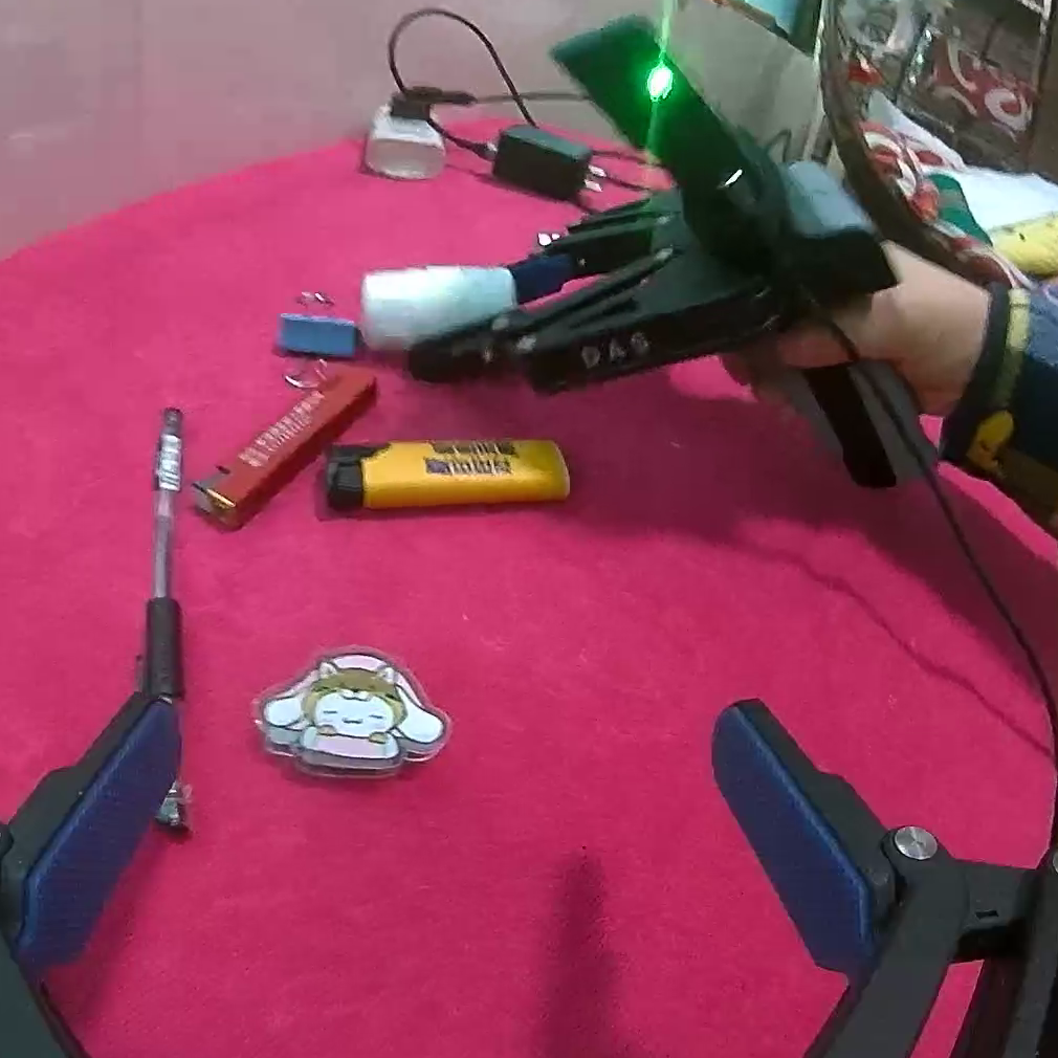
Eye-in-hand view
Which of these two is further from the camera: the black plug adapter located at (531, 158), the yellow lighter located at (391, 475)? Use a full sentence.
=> Of the black plug adapter located at (531, 158) and the yellow lighter located at (391, 475), the camera is farther from the black plug adapter.
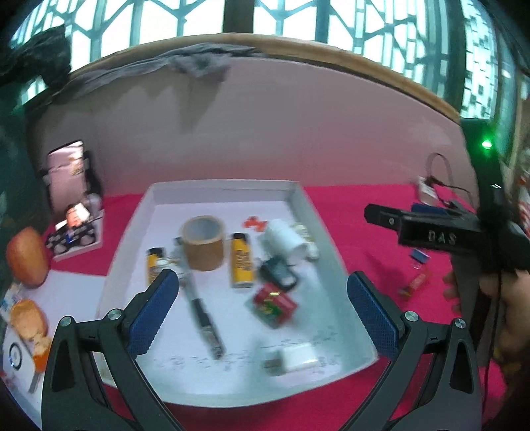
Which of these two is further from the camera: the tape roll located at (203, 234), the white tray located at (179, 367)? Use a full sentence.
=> Of the tape roll located at (203, 234) and the white tray located at (179, 367), the camera is farther from the tape roll.
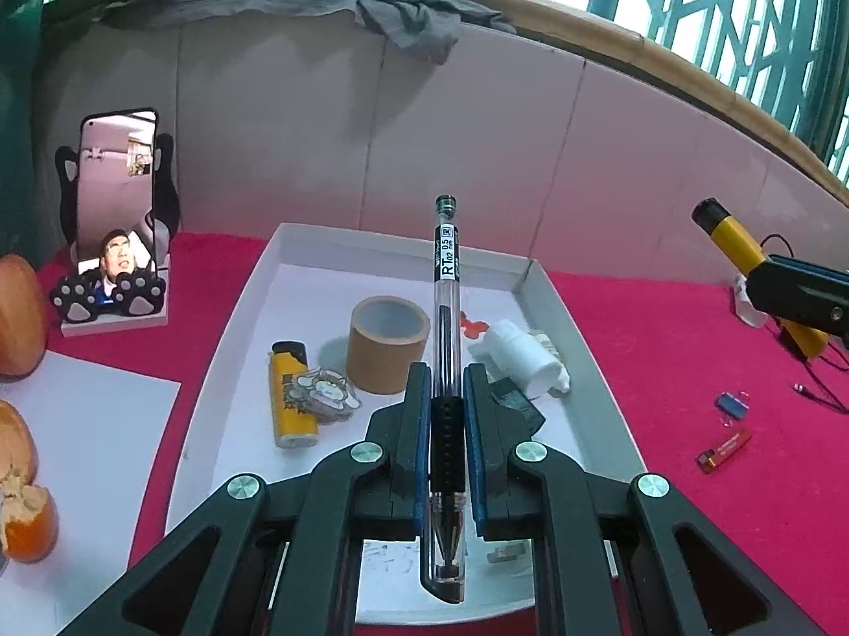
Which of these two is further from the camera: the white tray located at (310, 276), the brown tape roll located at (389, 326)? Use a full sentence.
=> Of the white tray located at (310, 276) and the brown tape roll located at (389, 326), the camera is farther from the white tray.
